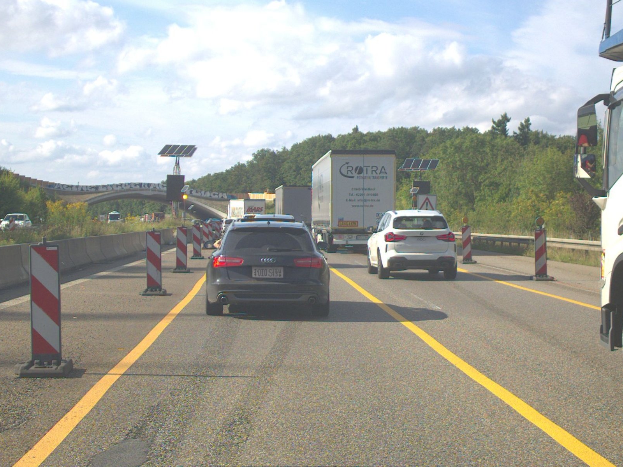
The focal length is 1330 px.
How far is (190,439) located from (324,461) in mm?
1192

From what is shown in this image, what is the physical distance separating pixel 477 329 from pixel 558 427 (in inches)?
336

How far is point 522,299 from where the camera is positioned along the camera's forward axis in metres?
24.4

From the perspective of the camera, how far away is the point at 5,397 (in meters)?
10.9

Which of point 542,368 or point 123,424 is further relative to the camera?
point 542,368

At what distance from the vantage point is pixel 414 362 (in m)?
14.0

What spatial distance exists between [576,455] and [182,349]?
727 cm

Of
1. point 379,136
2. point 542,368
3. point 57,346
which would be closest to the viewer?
point 57,346

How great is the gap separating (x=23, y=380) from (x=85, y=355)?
2.14 meters

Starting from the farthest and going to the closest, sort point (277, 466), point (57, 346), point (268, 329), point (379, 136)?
point (379, 136), point (268, 329), point (57, 346), point (277, 466)

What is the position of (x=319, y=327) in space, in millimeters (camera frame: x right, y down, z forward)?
(117, 1283, 18242)

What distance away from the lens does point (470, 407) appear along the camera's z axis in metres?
10.8

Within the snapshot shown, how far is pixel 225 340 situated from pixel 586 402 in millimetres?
6186

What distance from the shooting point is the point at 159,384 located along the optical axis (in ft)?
39.2

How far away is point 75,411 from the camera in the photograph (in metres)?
10.3

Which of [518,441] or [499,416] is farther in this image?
[499,416]

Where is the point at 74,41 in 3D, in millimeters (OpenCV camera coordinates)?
(-2203, -1778, 12369)

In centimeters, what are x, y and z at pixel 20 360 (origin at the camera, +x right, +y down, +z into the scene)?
(-301, 130, 1373)

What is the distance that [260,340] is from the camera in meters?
16.2

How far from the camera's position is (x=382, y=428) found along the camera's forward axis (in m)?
9.65

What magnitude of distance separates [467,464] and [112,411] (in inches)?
128

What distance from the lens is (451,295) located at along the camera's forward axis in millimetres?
25851

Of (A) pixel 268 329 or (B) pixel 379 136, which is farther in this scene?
(B) pixel 379 136
